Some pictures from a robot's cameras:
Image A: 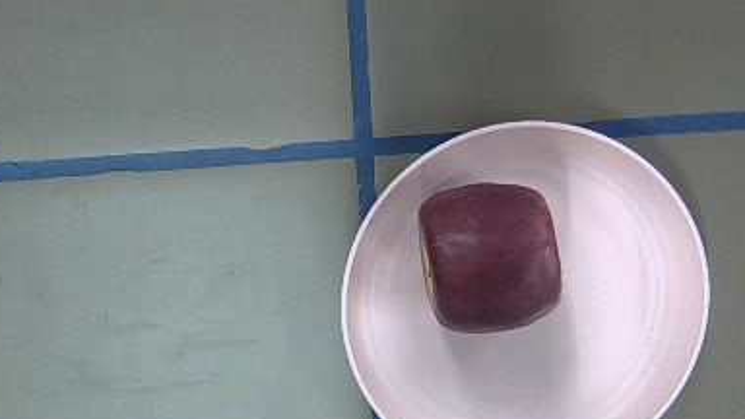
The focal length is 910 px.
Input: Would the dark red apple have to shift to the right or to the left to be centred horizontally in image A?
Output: left
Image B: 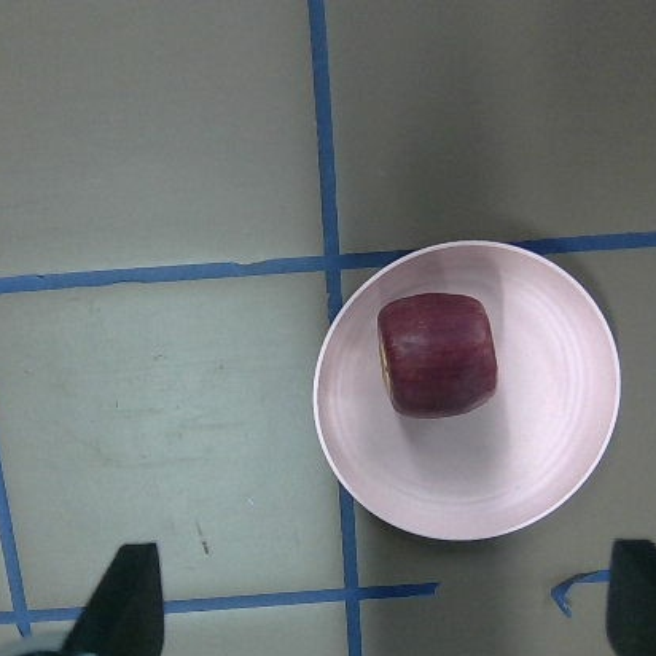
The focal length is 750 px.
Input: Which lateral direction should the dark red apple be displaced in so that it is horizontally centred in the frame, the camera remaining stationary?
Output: left
